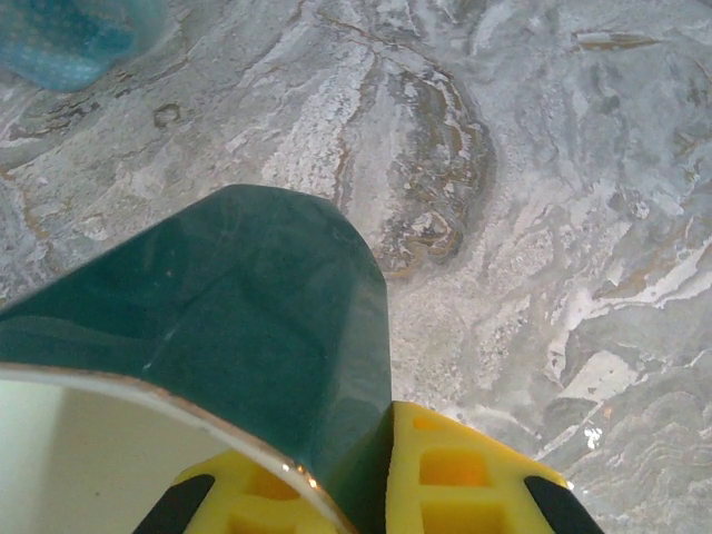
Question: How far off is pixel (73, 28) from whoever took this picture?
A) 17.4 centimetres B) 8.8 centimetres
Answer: A

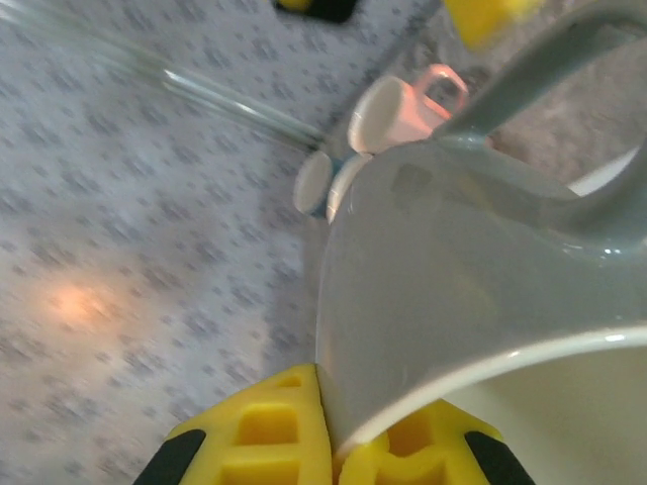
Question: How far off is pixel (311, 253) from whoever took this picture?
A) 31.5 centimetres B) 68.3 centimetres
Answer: B

